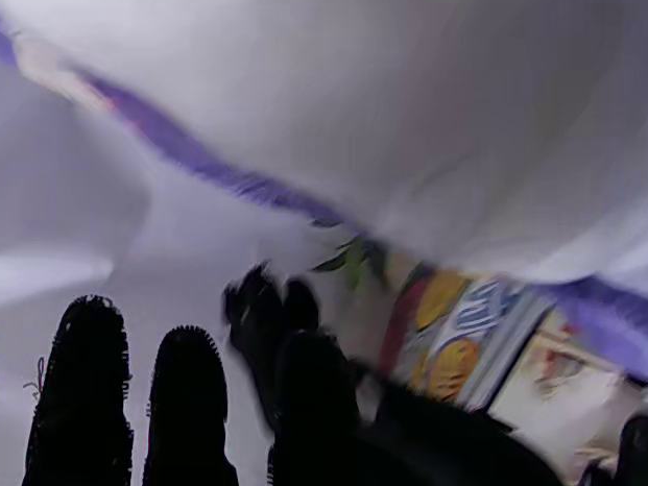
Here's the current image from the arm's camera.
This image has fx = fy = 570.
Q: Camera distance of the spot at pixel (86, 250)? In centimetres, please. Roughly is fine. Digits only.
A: 76
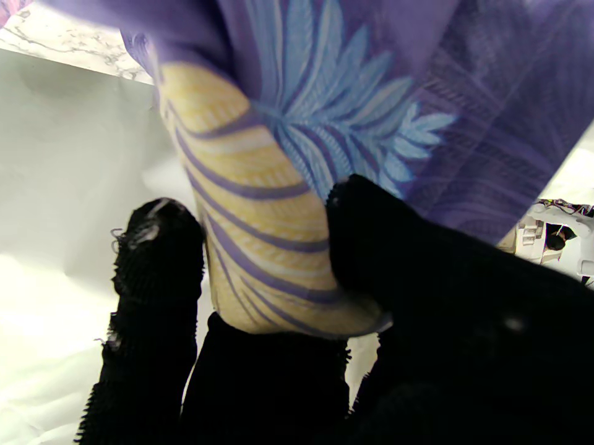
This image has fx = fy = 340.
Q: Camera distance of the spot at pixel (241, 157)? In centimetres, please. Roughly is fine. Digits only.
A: 8
